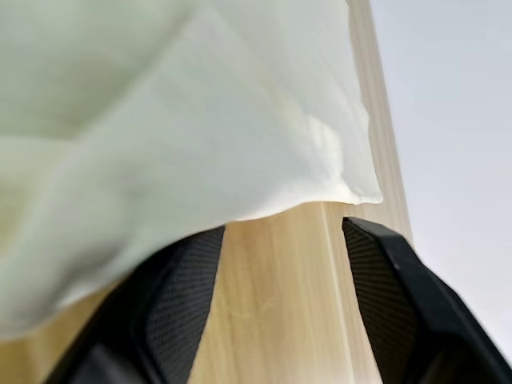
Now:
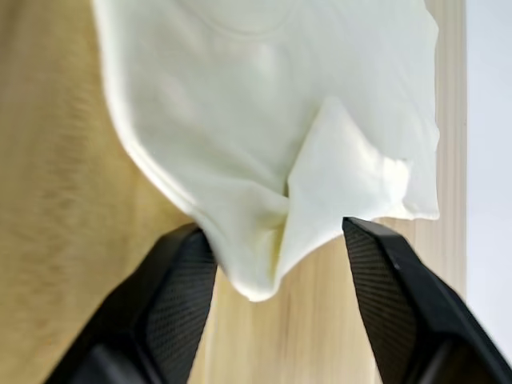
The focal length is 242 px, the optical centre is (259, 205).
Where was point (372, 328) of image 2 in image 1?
on the gripper
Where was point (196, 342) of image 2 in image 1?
on the gripper
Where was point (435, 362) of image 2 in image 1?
on the gripper
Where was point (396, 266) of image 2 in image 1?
on the gripper
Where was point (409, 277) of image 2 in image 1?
on the gripper
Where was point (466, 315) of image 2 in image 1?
on the gripper
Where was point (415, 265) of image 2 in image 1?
on the gripper
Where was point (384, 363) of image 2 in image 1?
on the gripper
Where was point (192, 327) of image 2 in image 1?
on the gripper
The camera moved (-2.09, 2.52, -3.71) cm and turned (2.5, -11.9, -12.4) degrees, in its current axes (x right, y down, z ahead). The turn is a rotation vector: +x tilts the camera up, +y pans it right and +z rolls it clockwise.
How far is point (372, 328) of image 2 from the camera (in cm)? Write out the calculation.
Same point in image 1: it moves with the camera, so can't triangulate
Estimated depth: about 7.2 cm
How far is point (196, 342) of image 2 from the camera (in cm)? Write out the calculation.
Same point in image 1: it moves with the camera, so can't triangulate
Estimated depth: about 7.6 cm
